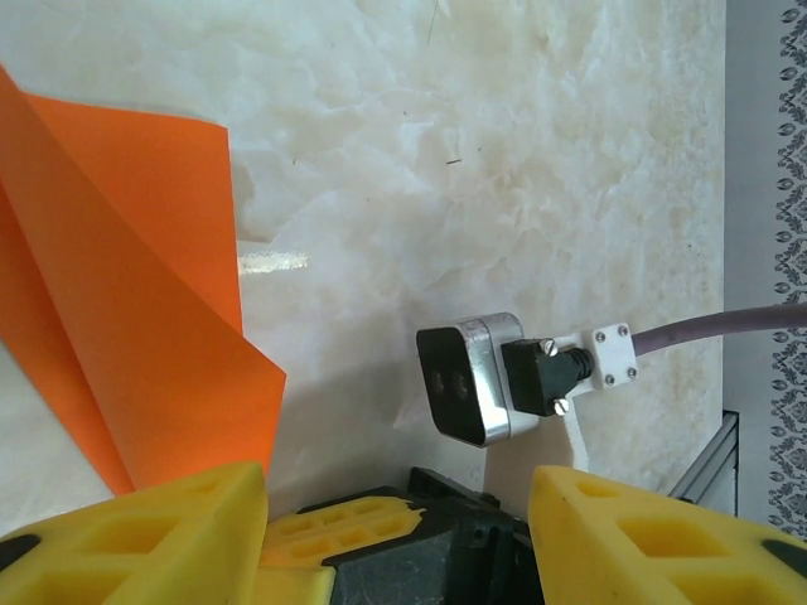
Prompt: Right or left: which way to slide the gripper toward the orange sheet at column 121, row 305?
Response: Left, judging by the image.

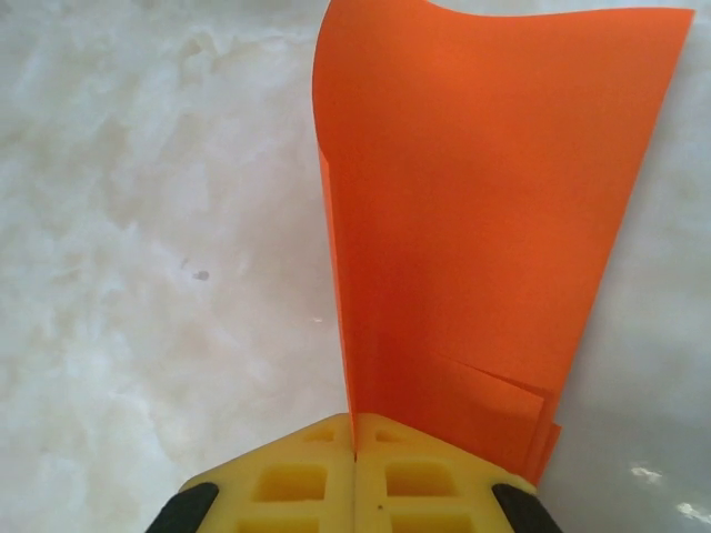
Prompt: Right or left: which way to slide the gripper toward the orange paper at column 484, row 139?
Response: Right, judging by the image.

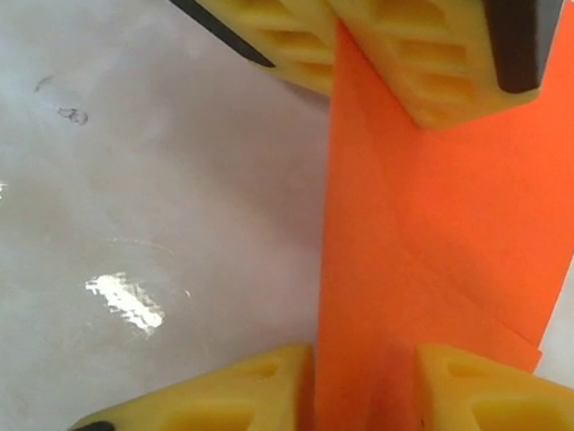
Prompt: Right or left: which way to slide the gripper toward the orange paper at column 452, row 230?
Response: Right, judging by the image.

